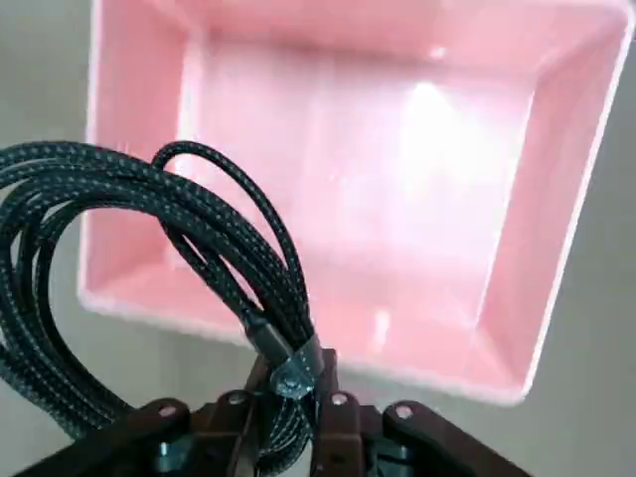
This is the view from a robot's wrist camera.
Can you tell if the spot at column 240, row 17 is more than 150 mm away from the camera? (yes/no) Yes
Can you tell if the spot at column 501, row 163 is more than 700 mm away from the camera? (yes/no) No
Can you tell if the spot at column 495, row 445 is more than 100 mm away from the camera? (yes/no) Yes
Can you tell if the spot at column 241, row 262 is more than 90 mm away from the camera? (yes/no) Yes
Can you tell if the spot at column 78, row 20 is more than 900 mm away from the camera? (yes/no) No
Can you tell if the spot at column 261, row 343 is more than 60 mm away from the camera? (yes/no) Yes
